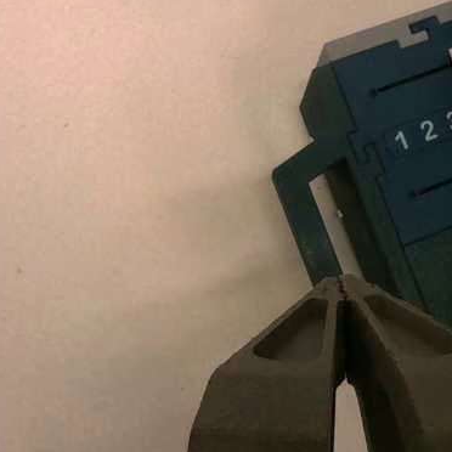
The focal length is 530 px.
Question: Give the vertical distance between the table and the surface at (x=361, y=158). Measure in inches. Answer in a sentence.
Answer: It's 3.5 inches up.

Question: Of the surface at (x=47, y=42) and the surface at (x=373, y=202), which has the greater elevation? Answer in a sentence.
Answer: It's the surface at (x=373, y=202).

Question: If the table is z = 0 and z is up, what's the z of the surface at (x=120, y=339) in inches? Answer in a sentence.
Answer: It's 0.0 inches up.

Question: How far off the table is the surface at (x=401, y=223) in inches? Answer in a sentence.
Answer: It's 3.5 inches up.

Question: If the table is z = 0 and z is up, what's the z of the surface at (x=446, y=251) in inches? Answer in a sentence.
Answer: Its height is 3.4 inches.

